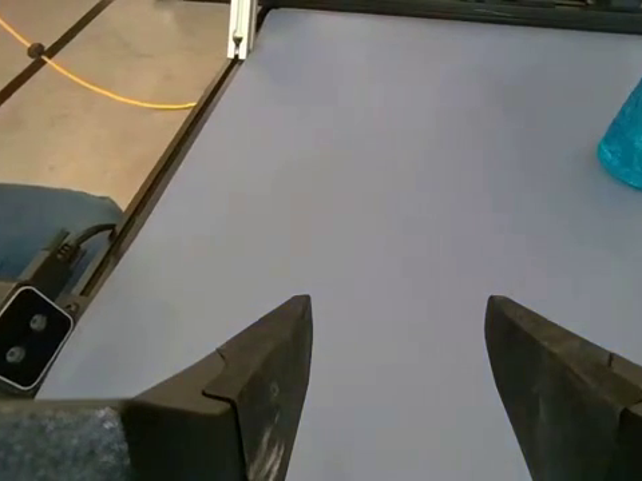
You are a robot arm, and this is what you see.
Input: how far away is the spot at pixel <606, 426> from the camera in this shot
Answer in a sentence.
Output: From the lens, the spot at pixel <606, 426> is about 58 millimeters away.
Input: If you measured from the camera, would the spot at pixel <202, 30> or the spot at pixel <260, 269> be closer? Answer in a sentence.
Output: Comparing the spot at pixel <202, 30> and the spot at pixel <260, 269>, the smaller distance from the camera belongs to the spot at pixel <260, 269>.
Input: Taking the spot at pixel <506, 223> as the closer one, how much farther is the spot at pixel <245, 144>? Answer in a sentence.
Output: With the spot at pixel <506, 223> set to zero depth, the spot at pixel <245, 144> sits at 69 millimeters.
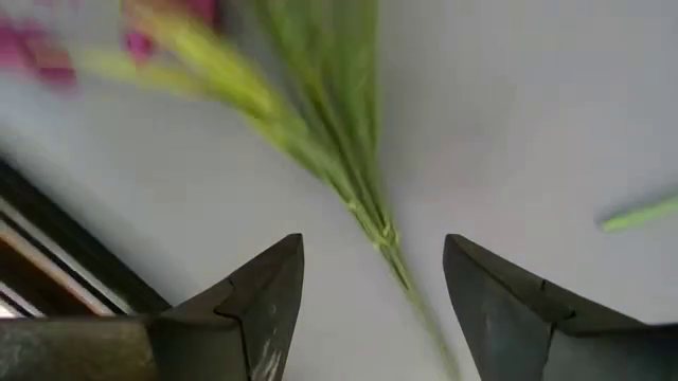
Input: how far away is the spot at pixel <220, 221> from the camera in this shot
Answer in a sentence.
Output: From the lens, the spot at pixel <220, 221> is about 182 millimeters away.
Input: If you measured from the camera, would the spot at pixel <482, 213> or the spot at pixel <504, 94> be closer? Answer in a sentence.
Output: Comparing the spot at pixel <482, 213> and the spot at pixel <504, 94>, the smaller distance from the camera belongs to the spot at pixel <504, 94>.
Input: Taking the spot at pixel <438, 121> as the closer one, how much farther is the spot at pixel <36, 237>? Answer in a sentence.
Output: With the spot at pixel <438, 121> set to zero depth, the spot at pixel <36, 237> sits at 29 millimeters.
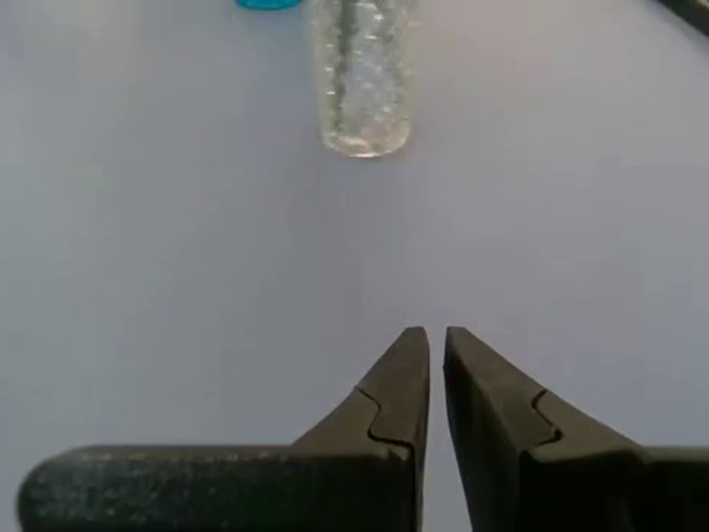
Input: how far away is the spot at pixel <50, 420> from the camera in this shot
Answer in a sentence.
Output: From the lens, the spot at pixel <50, 420> is about 168 millimeters away.
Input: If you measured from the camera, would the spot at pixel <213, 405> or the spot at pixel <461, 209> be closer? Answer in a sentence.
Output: Comparing the spot at pixel <213, 405> and the spot at pixel <461, 209>, the smaller distance from the camera belongs to the spot at pixel <213, 405>.
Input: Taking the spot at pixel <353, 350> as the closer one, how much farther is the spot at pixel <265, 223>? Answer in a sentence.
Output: With the spot at pixel <353, 350> set to zero depth, the spot at pixel <265, 223> sits at 50 millimeters.
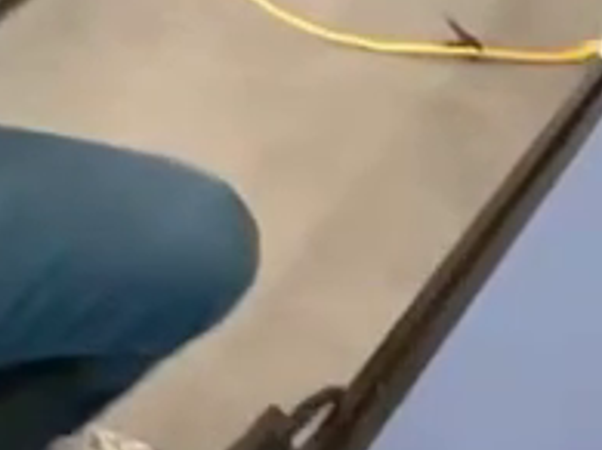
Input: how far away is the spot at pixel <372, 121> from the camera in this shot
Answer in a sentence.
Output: From the lens, the spot at pixel <372, 121> is about 1768 millimeters away.
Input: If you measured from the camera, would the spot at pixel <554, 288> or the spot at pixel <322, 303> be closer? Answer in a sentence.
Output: Comparing the spot at pixel <554, 288> and the spot at pixel <322, 303>, the smaller distance from the camera belongs to the spot at pixel <554, 288>.
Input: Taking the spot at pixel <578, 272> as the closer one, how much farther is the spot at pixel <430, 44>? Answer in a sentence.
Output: With the spot at pixel <578, 272> set to zero depth, the spot at pixel <430, 44> sits at 1540 millimeters.
